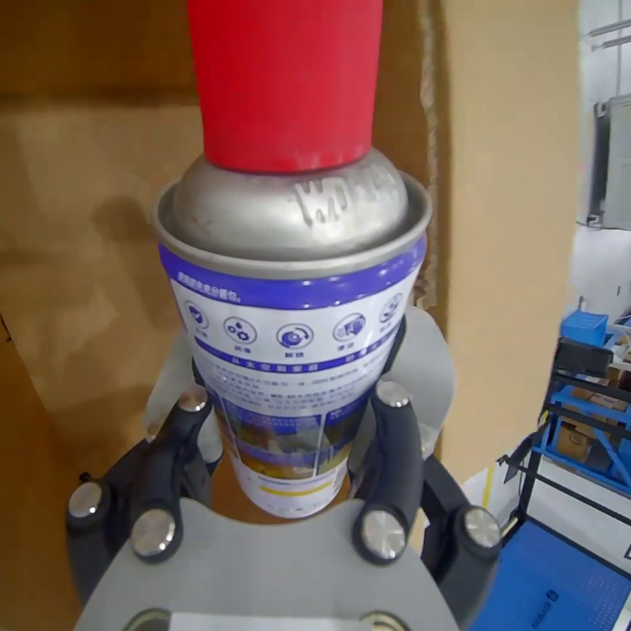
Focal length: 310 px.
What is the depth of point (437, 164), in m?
0.140
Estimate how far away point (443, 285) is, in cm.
15.9
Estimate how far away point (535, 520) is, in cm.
277.7
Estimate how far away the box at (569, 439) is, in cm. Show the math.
True size ≈ 26.1 cm
Edges: (557, 435), (590, 448)
Apparent size = √((590 - 557)² + (448 - 435)²) = 35 px
Distance from the camera = focal length × true size / apparent size = 310 × 26.1 / 35 = 231.2 cm
